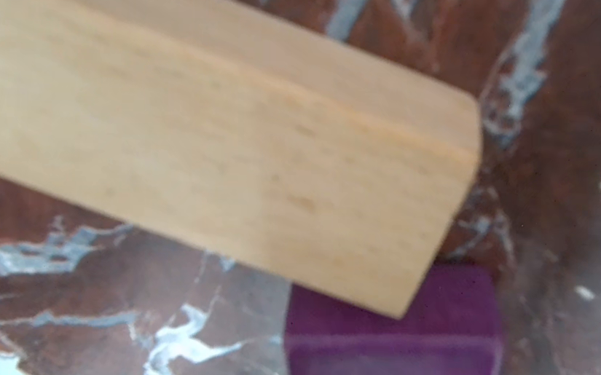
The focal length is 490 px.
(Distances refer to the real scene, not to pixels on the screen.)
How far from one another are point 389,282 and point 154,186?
0.029 meters

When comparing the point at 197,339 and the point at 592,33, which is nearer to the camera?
the point at 592,33

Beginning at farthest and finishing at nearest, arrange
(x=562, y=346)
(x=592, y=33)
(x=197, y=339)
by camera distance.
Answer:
1. (x=197, y=339)
2. (x=562, y=346)
3. (x=592, y=33)

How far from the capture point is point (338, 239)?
0.057 metres

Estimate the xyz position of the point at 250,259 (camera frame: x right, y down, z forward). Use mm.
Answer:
(-6, 8, 63)

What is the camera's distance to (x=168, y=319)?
3.91 inches

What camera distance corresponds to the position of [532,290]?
0.236 ft

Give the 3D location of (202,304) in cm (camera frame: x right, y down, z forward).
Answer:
(-1.7, 1.9, 9.4)

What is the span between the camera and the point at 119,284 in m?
0.097

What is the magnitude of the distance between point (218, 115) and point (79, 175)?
2.0cm

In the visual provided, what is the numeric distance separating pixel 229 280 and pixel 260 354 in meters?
0.018

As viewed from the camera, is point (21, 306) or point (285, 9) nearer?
point (285, 9)

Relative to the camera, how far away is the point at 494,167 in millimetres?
62

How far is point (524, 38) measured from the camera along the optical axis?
2.05 inches

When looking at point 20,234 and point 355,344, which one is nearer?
point 355,344

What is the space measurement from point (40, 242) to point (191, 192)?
49mm

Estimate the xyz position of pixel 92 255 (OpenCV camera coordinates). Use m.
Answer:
(-0.035, 0.011, 0.094)

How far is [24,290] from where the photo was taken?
10.5cm

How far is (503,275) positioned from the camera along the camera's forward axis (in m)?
0.072

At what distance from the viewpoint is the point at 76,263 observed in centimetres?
9.7

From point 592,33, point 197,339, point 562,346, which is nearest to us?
point 592,33

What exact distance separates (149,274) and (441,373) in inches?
2.10

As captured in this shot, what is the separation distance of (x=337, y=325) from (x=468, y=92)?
33 mm
